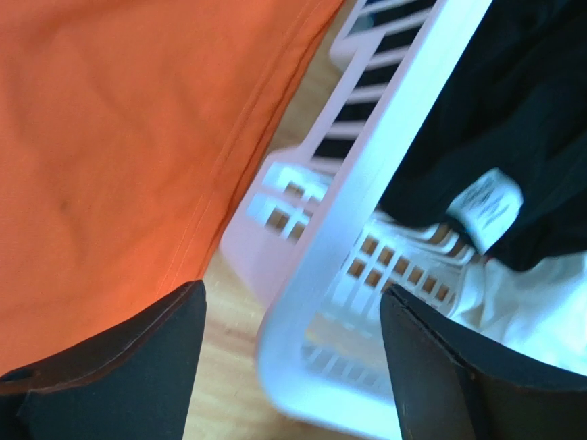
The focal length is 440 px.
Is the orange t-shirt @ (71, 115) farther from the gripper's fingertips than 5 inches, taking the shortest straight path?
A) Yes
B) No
A) Yes

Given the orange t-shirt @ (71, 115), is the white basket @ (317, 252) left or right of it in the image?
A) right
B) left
A) right

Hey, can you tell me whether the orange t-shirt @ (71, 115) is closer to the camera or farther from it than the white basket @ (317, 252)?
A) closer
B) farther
B) farther

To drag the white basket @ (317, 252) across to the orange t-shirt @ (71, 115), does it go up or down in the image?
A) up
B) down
A) up

